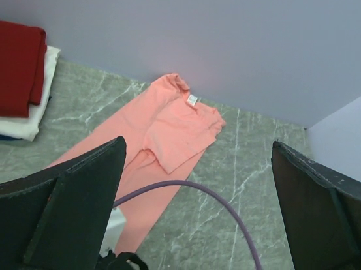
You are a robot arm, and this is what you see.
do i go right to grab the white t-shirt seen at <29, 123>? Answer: Nope
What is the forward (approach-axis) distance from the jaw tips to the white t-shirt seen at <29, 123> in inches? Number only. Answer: 7.5
